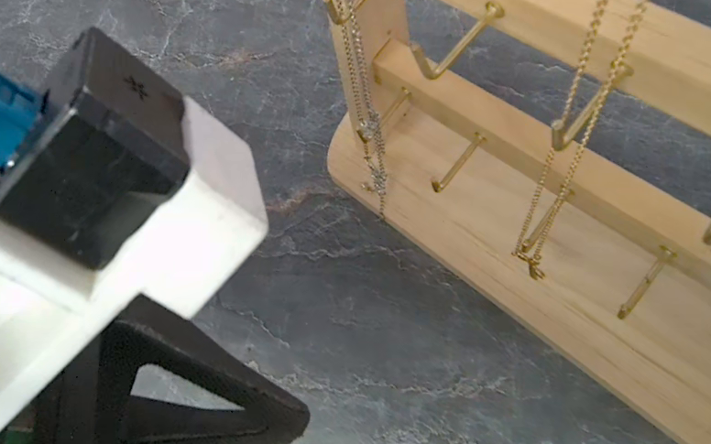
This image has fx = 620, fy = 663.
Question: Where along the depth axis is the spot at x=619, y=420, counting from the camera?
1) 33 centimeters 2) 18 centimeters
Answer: 1

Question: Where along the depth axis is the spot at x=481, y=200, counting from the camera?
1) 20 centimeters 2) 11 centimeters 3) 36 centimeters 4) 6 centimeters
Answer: 3

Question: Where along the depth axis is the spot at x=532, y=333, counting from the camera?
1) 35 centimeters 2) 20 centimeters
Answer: 1

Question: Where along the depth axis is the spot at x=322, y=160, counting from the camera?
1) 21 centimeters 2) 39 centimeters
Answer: 2

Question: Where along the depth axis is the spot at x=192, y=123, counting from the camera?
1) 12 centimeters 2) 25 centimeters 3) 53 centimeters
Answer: 1

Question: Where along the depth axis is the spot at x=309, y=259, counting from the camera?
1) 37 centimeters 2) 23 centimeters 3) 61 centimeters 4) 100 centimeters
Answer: 1

